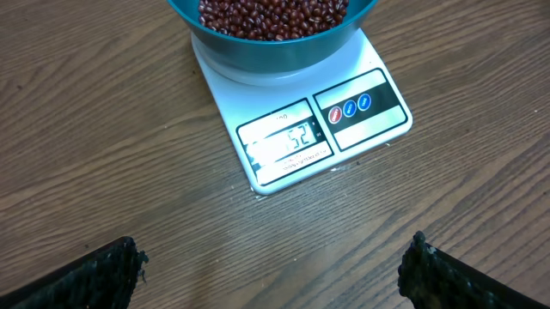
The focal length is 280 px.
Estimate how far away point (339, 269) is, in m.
0.223
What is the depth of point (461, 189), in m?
0.239
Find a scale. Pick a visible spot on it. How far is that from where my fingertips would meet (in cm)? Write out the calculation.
Where the fingertips would meet: at (273, 253), depth ≈ 9.5 cm
Scale: at (308, 116), depth ≈ 24.0 cm
Ahead = object depth - fingertip depth = 24.0 - 9.5 = 14.5 cm
Right of the fingertips ≈ 2.8 cm
Down from the fingertips ≈ -6.7 cm
Straight-line distance = √(ahead² + right² + down²) = √(14.5² + 2.8² + (-6.7)²) = 16.2 cm
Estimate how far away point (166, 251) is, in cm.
23.0
